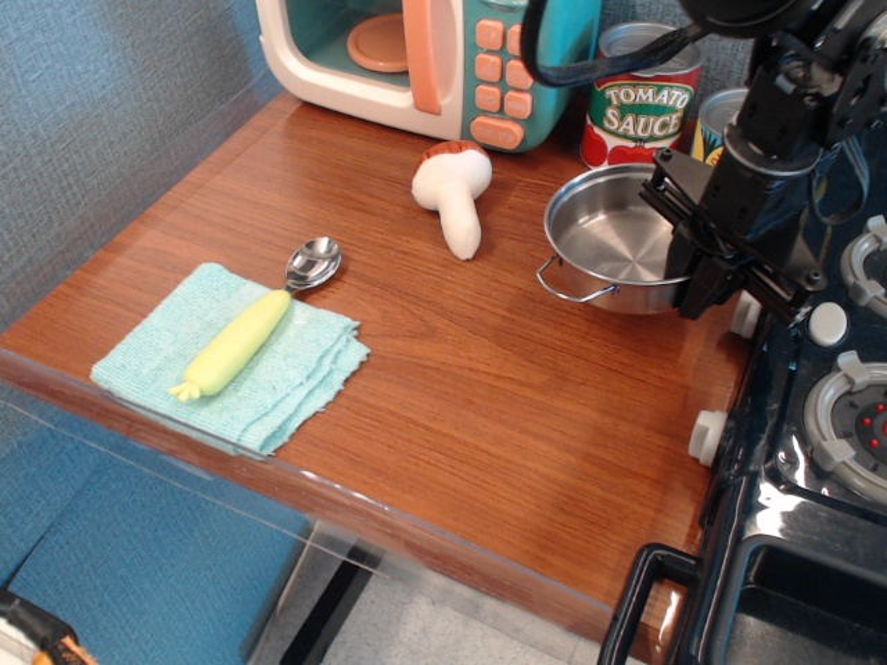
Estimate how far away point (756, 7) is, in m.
0.241
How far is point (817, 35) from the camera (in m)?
0.277
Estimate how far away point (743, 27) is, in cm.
24.8
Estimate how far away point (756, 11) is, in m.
0.243
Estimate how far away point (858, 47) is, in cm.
30.1
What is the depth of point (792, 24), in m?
0.274
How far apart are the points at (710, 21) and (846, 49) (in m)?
0.075
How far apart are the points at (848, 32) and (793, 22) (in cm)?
2.8
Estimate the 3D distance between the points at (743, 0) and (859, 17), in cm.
7.5
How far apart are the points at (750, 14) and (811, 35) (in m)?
0.047
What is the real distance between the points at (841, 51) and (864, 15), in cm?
1.5
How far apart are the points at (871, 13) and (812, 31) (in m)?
0.028
